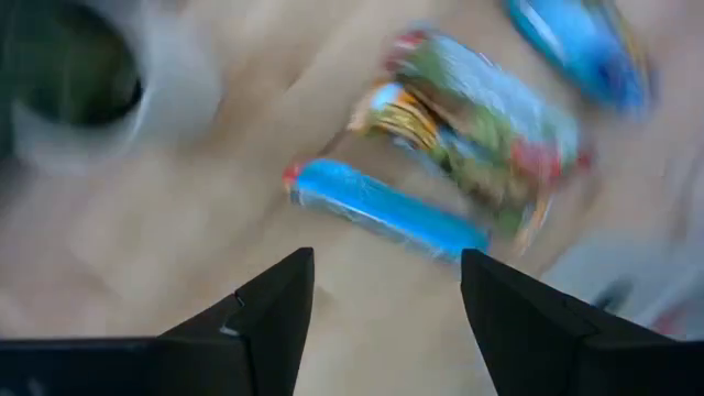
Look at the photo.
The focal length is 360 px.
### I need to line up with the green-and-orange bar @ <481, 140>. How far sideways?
0.059 meters to the right

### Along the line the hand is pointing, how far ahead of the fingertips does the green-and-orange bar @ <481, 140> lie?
About 0.100 meters

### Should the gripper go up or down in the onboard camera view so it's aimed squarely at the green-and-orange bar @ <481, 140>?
Up

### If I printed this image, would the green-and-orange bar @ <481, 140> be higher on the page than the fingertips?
Yes

